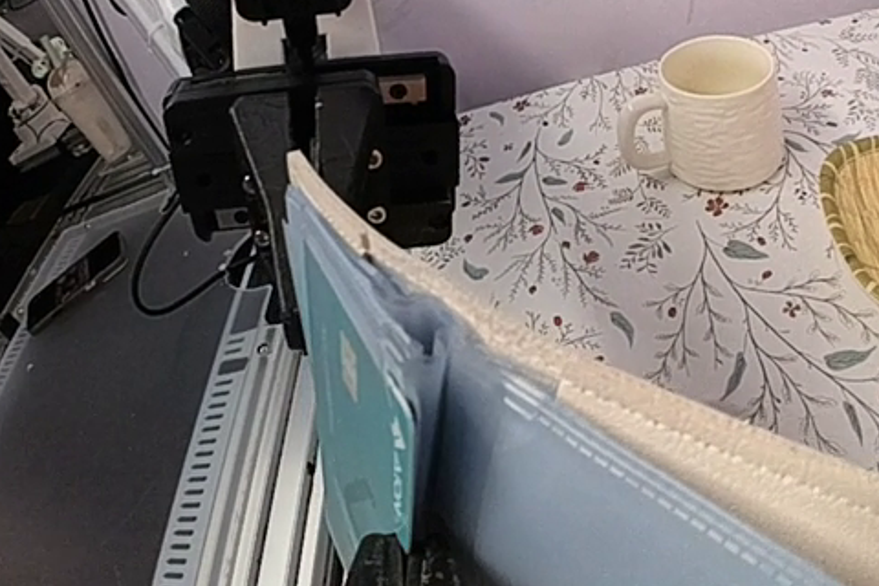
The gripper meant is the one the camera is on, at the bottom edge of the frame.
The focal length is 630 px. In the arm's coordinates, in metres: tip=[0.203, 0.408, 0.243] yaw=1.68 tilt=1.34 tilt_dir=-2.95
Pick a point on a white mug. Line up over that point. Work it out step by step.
White mug: pixel (737, 141)
Where the gripper would land: below the image
Offset right in the image ≈ 0.190 m
Offset up in the image ≈ 0.306 m
Image right, in the arm's axes = (cos(yaw), sin(yaw)) = (cos(1.68), sin(1.68)) = (-0.109, 0.994)
Image up, in the arm's axes = (-sin(yaw), cos(yaw)) = (-0.994, -0.109)
Move = offset right · image right + offset up · image up = 0.190 · (-0.109, 0.994) + 0.306 · (-0.994, -0.109) = (-0.325, 0.156) m
New position = tip + move = (0.203, 0.408) + (-0.325, 0.156) = (-0.122, 0.564) m
Distance to move = √((-0.325)² + 0.156²) = 0.361 m
Already lined up (within 0.02 m)? 0.361 ≥ 0.02, so no
